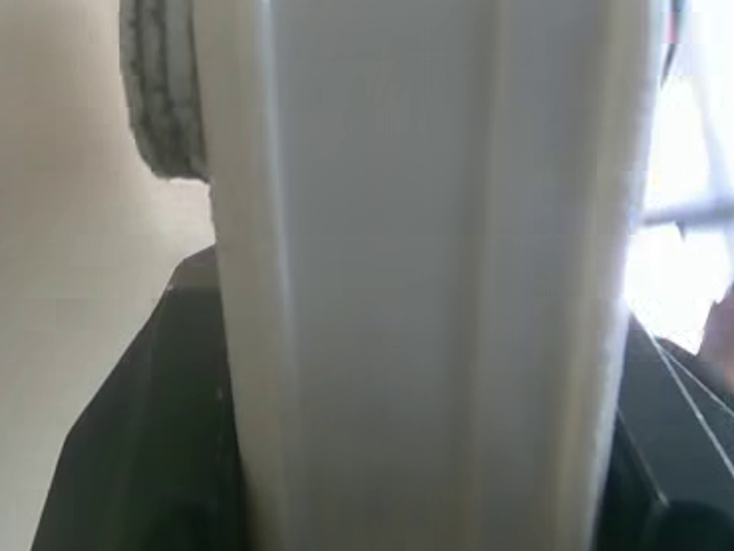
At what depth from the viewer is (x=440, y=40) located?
2.24 inches

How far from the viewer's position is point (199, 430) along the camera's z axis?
60mm

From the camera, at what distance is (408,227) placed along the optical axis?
0.058 meters

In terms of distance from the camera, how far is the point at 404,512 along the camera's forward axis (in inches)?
2.38

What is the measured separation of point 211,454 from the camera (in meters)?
0.059

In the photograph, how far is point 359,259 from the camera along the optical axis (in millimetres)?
58

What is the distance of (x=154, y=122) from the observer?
6.3 centimetres

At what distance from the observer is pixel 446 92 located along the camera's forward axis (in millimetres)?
57

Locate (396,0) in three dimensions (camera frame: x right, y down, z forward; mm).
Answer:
(2, -20, 56)

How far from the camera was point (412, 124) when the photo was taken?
5.7 cm
